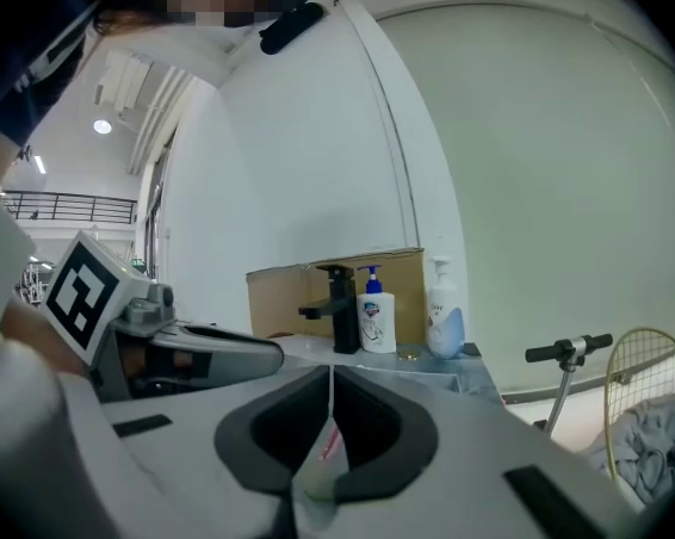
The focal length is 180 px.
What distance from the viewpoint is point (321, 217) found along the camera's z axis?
0.516 meters

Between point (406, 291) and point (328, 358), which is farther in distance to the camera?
point (406, 291)

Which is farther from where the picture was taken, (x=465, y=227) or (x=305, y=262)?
(x=305, y=262)

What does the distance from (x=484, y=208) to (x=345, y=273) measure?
13.97 inches

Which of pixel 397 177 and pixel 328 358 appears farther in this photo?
pixel 397 177

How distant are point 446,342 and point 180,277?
4.997ft

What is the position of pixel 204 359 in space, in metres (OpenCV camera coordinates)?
(-0.090, 0.061, 0.096)

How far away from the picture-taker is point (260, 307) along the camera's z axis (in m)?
0.600

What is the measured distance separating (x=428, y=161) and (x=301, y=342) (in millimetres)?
529

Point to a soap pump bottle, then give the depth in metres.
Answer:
(376, 317), 0.319 metres

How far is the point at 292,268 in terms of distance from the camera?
0.529 m

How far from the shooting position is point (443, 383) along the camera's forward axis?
0.705ft

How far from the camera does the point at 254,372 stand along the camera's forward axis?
0.385 feet

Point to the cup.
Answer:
[314, 485]

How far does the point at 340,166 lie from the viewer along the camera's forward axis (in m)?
0.492

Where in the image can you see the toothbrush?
(328,445)

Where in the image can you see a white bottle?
[444,313]

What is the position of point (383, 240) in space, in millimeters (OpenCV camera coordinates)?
(113, -72, 434)

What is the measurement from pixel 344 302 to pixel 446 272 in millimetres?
182

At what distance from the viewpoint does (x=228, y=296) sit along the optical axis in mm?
728

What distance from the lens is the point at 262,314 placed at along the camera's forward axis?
595 mm
